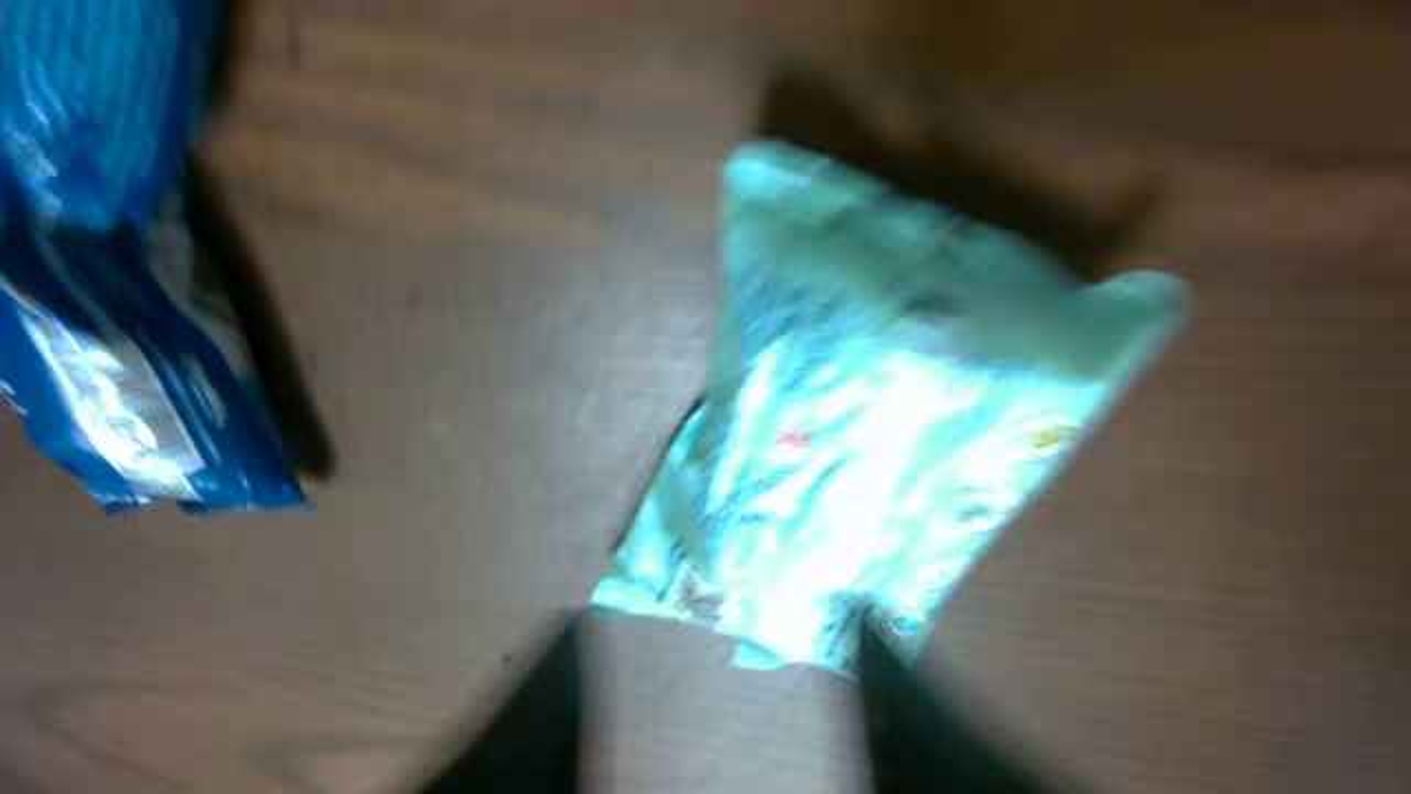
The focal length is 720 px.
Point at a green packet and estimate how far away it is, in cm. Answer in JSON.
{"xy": [922, 365], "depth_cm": 11.5}
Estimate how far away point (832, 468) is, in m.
0.129
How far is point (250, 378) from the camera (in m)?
0.180
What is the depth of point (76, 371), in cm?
15.0
